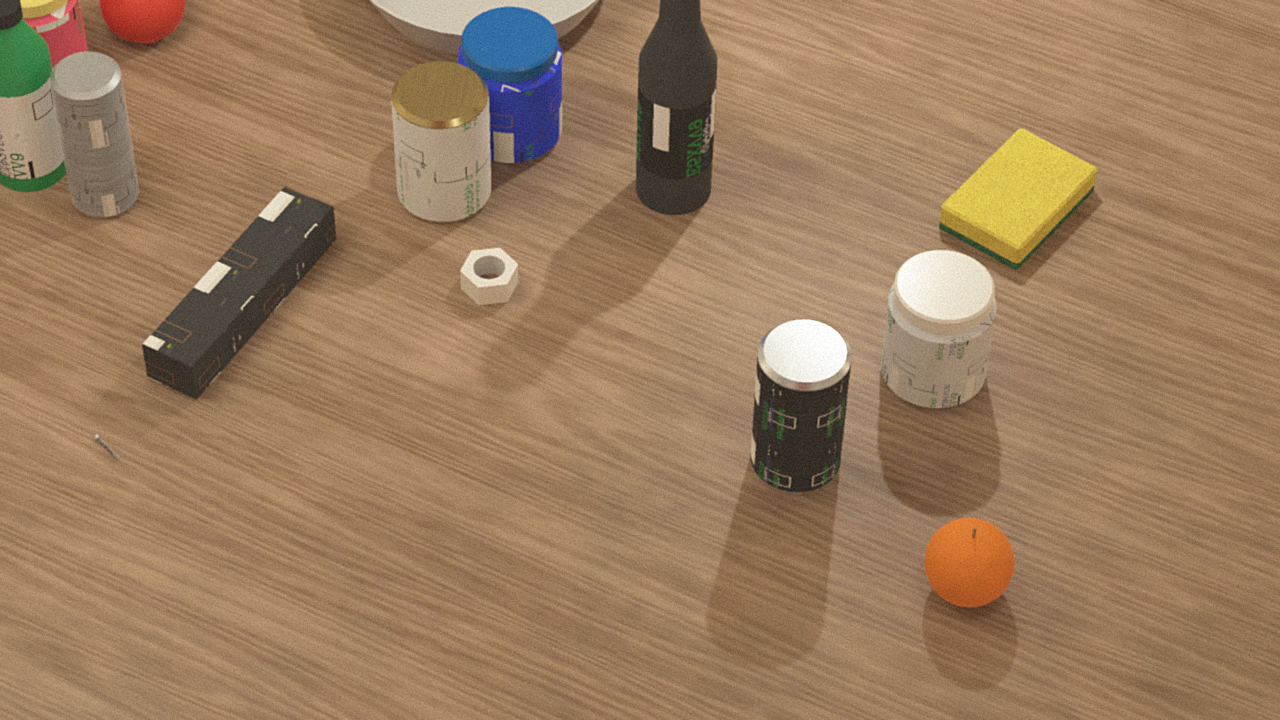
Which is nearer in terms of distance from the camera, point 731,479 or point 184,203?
point 731,479

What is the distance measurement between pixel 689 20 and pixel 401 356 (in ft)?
1.085

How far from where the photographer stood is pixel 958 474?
218.4cm

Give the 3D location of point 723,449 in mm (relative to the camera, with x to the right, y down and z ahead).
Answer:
(61, 66, 2196)

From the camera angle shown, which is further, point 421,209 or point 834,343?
point 421,209

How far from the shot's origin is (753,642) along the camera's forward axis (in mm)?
2081

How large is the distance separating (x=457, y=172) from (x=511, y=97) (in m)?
0.077

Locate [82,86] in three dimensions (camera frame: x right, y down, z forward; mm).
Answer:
(-417, -205, 2245)

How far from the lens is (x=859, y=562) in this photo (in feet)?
6.985

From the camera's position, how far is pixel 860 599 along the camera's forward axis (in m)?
2.107

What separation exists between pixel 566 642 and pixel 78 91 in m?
0.565

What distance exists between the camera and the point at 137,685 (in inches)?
80.64

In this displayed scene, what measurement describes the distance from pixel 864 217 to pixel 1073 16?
30.3cm

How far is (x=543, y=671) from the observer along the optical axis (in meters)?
2.062

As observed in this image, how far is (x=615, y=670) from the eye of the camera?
2063 millimetres

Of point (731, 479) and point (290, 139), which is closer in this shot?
point (731, 479)

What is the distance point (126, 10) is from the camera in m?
2.428
